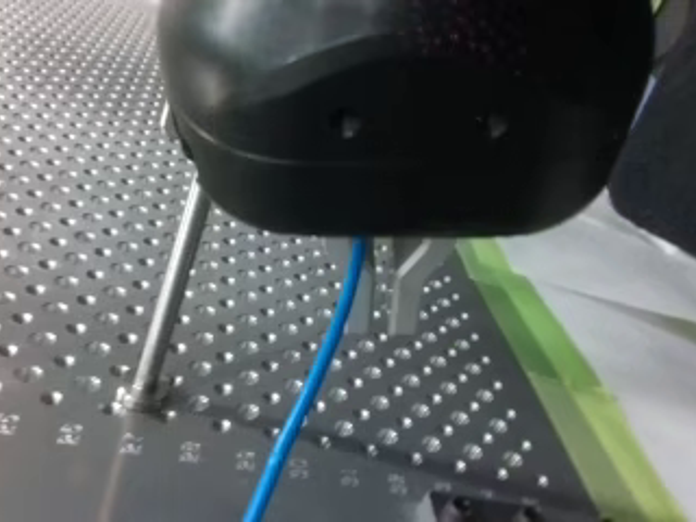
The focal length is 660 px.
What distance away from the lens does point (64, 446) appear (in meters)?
0.21

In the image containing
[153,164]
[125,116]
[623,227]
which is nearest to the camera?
[153,164]

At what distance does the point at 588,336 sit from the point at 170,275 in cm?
30.0

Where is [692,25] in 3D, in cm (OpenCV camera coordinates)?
(39.5, -27.1, 77.8)

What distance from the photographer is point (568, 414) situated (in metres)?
0.34

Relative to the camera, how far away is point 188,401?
24.9 cm

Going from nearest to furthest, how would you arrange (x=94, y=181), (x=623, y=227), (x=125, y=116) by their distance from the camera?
(x=94, y=181), (x=125, y=116), (x=623, y=227)

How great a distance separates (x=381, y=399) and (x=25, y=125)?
0.27 metres

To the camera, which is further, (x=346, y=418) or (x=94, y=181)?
(x=94, y=181)

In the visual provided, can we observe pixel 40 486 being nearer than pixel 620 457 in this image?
Yes

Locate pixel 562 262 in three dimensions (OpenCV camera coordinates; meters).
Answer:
(0.170, 0.001, 0.530)

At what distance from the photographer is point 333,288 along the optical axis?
0.36 metres

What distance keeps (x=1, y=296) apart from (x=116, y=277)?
0.05 meters

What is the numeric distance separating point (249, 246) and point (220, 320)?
7.4 cm

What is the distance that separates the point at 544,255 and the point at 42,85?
39.0 centimetres

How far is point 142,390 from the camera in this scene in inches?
9.33

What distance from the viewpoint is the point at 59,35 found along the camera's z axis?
0.55m

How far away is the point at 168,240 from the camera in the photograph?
341 millimetres

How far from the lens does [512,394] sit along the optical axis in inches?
13.14

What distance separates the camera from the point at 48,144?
0.38m

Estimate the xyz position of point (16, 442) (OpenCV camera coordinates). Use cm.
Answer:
(-10.5, 5.8, 20.6)

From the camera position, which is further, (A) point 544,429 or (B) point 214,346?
(A) point 544,429

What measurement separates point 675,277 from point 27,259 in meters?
0.57
